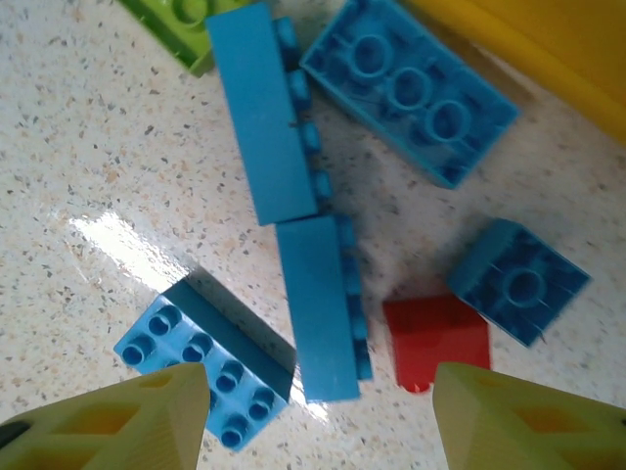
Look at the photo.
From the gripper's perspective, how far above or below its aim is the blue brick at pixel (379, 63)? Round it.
up: 7 centimeters
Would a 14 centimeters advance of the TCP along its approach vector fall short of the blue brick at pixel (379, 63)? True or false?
false
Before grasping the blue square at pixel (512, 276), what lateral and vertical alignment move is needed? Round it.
right: 7 centimeters, up: 0 centimeters
